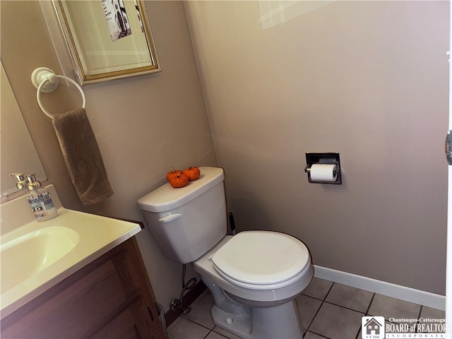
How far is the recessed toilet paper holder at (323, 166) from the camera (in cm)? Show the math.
Endpoints: (304, 168), (341, 168)
Physical size ≈ 18.1 cm
Apparent size = 341 − 304 = 37 px
Focal length ≈ 300 px
Distance from the camera = focal length × physical size / apparent size = 300 × 18.1 / 37 = 146.8 cm
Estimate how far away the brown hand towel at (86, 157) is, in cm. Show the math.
Endpoints: (68, 111), (97, 203)
Physical size ≈ 36.5 cm
Apparent size = √((97 − 68)² + (203 − 111)²) = 96 px
Distance from the camera = focal length × physical size / apparent size = 300 × 36.5 / 96 = 114.1 cm
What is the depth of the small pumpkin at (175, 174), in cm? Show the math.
Endpoints: (174, 168), (168, 181)
Physical size ≈ 7.1 cm
Apparent size = √((174 − 168)² + (181 − 168)²) = 14 px
Distance from the camera = focal length × physical size / apparent size = 300 × 7.1 / 14 = 152.1 cm
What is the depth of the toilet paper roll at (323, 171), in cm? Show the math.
Endpoints: (309, 173), (337, 173)
Physical size ≈ 13.0 cm
Apparent size = 337 − 309 = 28 px
Distance from the camera = focal length × physical size / apparent size = 300 × 13.0 / 28 = 139.3 cm
